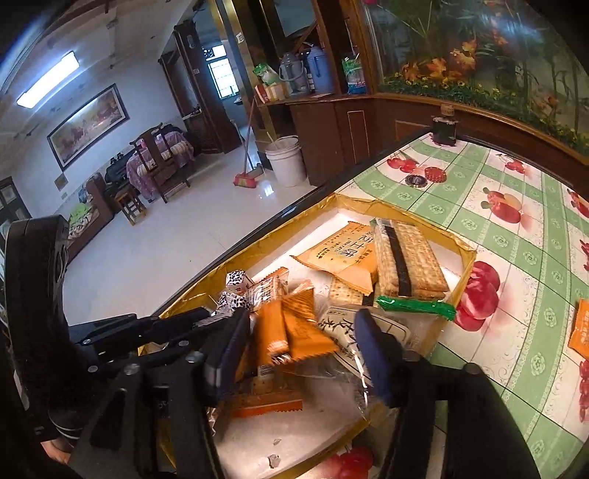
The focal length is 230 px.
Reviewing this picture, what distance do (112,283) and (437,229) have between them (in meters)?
2.534

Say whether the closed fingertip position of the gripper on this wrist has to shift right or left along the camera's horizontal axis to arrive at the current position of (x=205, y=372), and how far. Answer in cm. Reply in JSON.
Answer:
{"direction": "left", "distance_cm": 3.6}

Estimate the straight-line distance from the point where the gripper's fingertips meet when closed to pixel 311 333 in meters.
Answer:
0.013

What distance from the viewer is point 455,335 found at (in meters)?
0.154

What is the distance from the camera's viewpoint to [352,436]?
3.65 inches

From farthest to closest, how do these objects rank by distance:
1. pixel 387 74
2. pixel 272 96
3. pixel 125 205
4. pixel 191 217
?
1. pixel 125 205
2. pixel 191 217
3. pixel 272 96
4. pixel 387 74

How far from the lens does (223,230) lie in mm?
1726

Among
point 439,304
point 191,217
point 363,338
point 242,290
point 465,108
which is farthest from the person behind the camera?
point 191,217

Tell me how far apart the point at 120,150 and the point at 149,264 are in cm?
346.1

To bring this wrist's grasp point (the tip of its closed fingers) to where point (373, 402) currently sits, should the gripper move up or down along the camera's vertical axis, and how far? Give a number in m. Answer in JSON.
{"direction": "down", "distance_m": 0.046}

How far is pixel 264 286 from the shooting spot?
199 millimetres

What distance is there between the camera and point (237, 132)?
128.77 inches

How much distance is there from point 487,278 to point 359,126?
1.329m

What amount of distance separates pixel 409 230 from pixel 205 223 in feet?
6.431

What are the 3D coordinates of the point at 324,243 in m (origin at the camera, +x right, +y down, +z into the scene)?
(0.023, -0.010, 0.216)

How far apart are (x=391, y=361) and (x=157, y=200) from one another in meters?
3.501

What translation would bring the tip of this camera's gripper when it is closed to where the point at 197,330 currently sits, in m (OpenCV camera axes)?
(-0.070, 0.014, 0.004)

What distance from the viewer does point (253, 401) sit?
136mm

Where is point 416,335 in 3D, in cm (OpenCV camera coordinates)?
(7.1, 5.0, 12.1)

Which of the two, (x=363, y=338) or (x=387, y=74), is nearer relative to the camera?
(x=363, y=338)

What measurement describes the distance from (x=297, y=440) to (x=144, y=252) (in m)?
2.346

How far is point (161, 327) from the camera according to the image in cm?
14.1

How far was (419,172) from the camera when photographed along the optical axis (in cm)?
33.1

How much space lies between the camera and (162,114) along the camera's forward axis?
3.396 metres

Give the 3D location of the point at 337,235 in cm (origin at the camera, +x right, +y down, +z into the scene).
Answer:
(3.7, -1.9, 22.8)

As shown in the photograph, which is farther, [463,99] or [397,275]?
[463,99]

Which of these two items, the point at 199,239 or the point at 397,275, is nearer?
the point at 397,275
